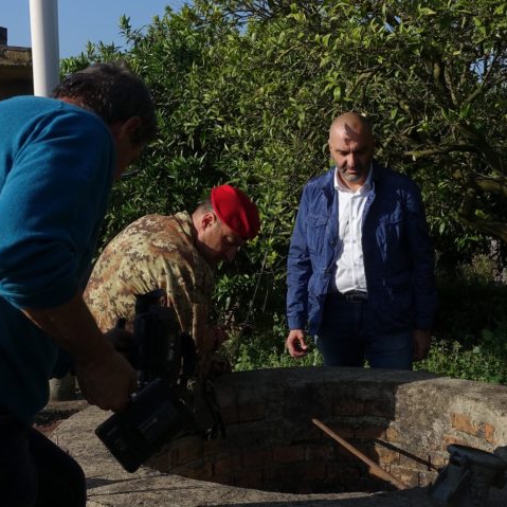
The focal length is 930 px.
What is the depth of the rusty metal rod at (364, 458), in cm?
327.2
